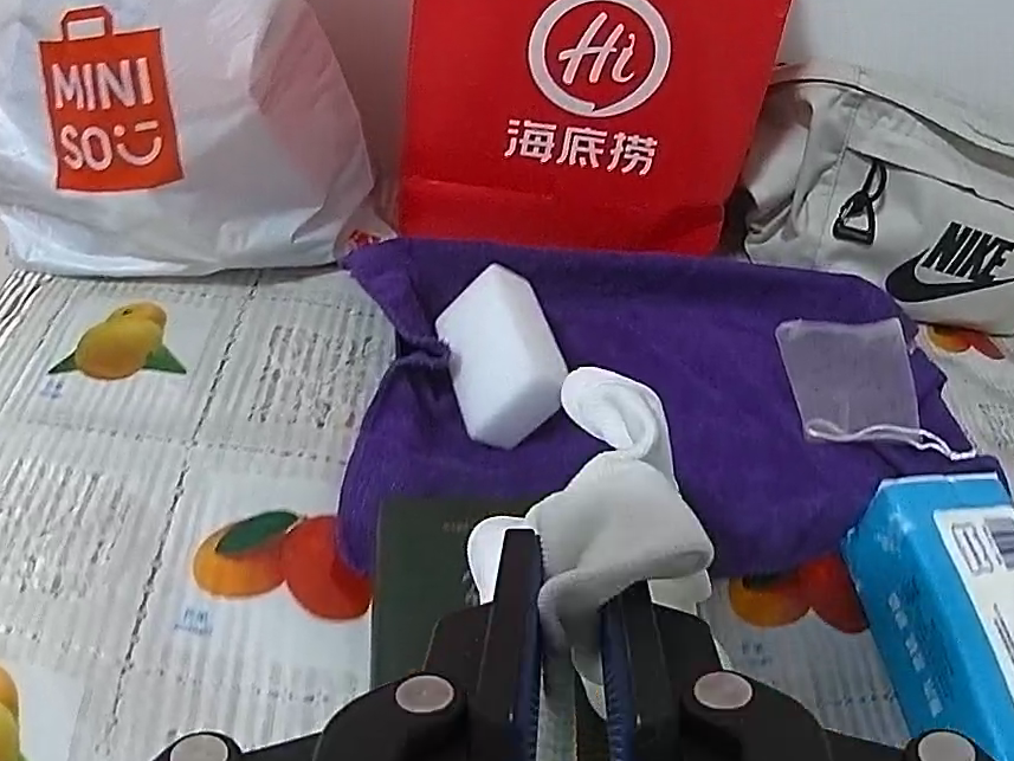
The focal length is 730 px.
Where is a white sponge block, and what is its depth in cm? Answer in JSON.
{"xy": [496, 362], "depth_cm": 34.9}
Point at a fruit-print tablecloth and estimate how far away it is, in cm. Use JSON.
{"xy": [23, 528], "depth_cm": 26.5}
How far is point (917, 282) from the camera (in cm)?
51.7
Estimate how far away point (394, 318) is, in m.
0.371
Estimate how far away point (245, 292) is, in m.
0.418
